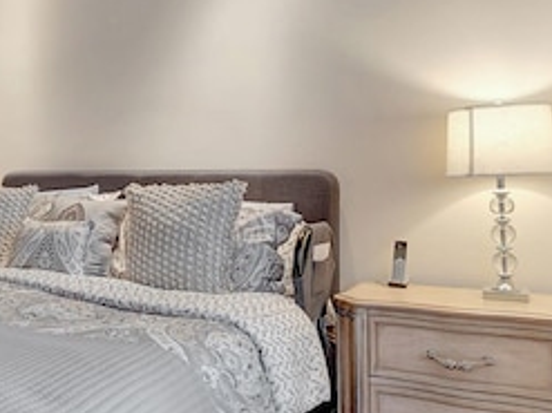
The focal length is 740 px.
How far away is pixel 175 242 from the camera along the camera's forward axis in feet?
9.30

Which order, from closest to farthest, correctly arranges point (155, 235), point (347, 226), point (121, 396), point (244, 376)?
point (121, 396) → point (244, 376) → point (155, 235) → point (347, 226)

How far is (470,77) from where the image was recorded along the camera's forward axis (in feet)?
10.9

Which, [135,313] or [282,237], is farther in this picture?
[282,237]

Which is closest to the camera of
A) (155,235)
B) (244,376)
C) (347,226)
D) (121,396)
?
(121,396)

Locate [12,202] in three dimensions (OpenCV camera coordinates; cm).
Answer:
(-119, -2, 320)

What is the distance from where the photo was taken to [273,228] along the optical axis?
303 centimetres

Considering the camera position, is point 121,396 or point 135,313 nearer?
point 121,396

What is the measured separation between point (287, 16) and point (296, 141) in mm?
582

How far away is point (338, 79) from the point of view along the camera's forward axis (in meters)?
3.45

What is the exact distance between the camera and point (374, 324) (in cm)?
284

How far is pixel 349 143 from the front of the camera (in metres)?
3.45

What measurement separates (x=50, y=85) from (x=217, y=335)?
2.23 metres

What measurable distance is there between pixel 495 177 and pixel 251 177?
3.24ft

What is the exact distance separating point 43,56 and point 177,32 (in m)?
0.80

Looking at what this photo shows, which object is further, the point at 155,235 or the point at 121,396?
the point at 155,235

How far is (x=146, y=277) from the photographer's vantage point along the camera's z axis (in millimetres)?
2843

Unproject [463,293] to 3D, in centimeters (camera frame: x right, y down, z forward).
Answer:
(69, 33, 312)

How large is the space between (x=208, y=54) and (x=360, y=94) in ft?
2.46

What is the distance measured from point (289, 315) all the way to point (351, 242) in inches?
33.9

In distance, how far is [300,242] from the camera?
118 inches

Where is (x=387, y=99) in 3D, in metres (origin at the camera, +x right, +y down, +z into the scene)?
(0.46, -0.47, 3.40)

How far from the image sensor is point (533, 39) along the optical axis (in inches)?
128
